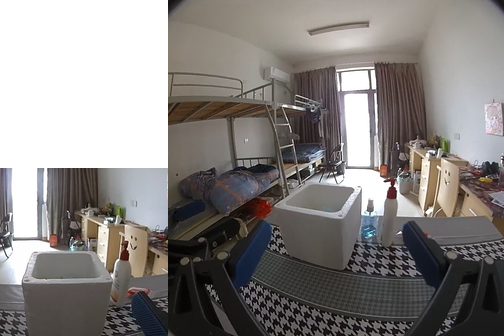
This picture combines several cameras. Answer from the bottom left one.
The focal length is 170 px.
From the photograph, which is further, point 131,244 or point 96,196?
point 96,196

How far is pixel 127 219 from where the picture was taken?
2606 mm

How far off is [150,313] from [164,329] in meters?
0.016

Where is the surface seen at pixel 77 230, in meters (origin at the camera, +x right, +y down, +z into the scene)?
(-0.127, -0.431, 3.320)

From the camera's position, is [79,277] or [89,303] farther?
[79,277]

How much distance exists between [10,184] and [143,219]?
2.959 m

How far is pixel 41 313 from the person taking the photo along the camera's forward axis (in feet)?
1.018

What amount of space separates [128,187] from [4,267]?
7.654ft

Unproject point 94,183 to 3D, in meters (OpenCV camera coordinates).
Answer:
(0.270, -1.621, 3.744)

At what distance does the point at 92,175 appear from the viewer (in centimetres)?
368.2

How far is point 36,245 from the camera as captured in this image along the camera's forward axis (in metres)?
3.546

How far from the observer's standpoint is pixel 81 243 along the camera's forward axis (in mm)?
2771

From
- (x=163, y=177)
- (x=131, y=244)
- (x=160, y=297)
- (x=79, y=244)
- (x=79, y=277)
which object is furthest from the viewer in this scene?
(x=79, y=244)

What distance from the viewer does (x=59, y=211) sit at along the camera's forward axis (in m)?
3.727

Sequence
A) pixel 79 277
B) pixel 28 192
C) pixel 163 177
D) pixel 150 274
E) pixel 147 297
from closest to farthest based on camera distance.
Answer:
pixel 147 297 < pixel 79 277 < pixel 150 274 < pixel 163 177 < pixel 28 192

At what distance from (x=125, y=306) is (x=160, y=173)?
180.1 cm

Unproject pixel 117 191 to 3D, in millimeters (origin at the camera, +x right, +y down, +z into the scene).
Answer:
(627, -1086, 2856)

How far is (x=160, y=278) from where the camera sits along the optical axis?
2.247ft

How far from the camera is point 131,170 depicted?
230.7 centimetres

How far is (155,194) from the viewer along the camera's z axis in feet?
6.071

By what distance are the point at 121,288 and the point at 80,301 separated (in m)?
0.195

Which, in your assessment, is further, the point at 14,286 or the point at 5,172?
the point at 5,172

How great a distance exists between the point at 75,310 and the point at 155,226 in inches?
74.73
